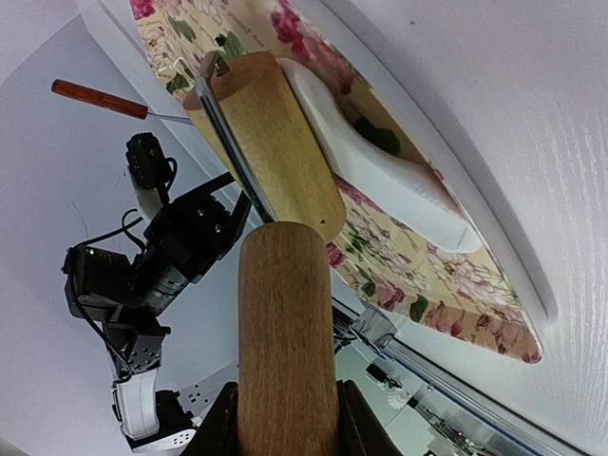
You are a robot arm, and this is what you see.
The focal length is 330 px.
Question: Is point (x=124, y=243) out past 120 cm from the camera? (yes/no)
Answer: No.

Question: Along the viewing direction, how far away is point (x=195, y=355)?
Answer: Somewhere near 73.8 cm.

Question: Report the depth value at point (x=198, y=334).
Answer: I'd say 73.5 cm.

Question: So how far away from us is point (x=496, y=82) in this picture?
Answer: Somewhere near 6.4 cm.

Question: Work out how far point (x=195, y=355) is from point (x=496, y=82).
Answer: About 81.4 cm, straight-line.

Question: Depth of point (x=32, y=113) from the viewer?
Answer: Estimated at 50.2 cm.

